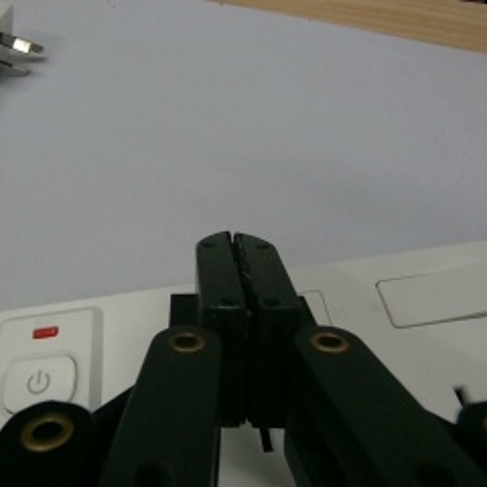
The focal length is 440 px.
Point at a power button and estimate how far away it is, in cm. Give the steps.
Location: (41, 378)
Opposite edges: (3, 389), (75, 374)
Apparent size = sqrt((75 - 3)^2 + (389 - 374)^2) = 74 px
Actual size: about 1.8 cm
Distance from the camera = focal length * actual size / apparent size = 440 * 1.8 / 74 = 10.7 cm
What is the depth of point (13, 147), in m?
0.210
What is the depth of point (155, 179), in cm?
18.5
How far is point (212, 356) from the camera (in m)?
0.067
